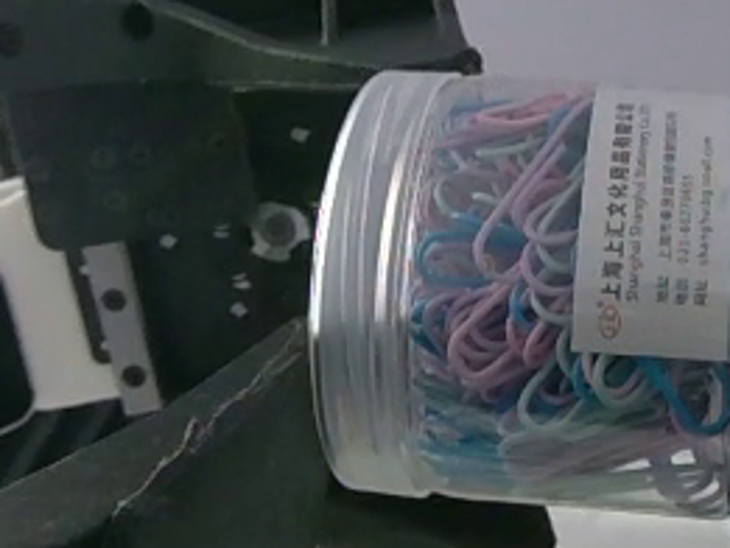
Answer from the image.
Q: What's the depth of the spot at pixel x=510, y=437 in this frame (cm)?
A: It's about 13.1 cm away.
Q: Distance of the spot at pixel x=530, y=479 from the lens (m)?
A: 0.135 m or so.
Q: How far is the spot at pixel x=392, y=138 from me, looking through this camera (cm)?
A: 13.8 cm.
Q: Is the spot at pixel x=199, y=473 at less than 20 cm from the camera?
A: Yes.
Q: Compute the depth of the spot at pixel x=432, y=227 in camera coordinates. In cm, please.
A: Roughly 13.1 cm.
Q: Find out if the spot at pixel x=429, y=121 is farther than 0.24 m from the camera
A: No.
